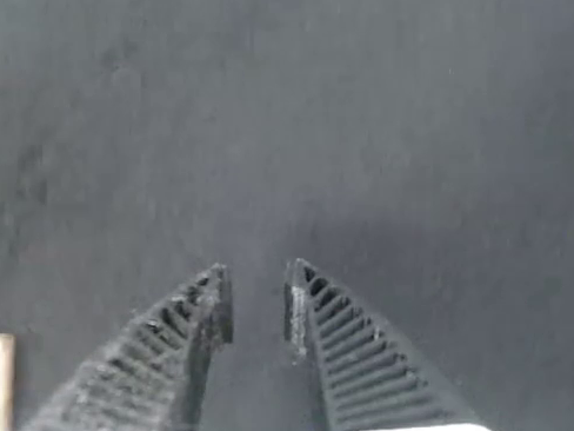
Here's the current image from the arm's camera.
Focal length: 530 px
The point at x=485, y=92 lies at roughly 7 in from the camera.
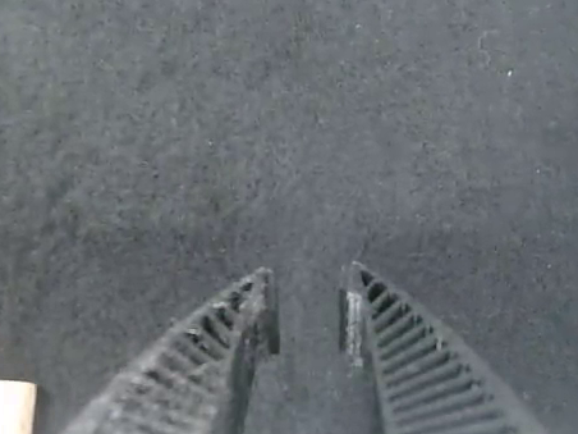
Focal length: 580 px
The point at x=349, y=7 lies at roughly 7 in from the camera.
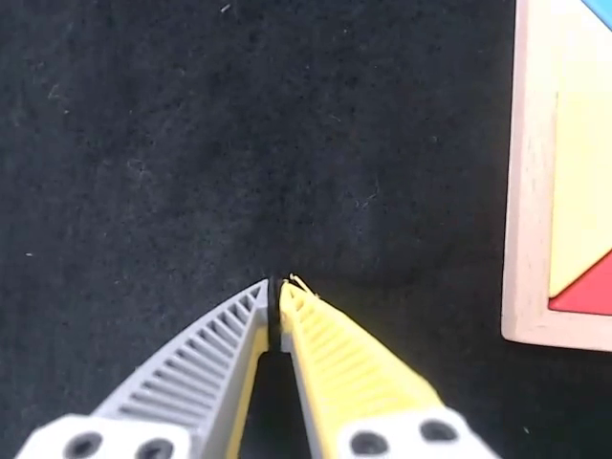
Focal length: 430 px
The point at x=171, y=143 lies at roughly 5 in from the camera.
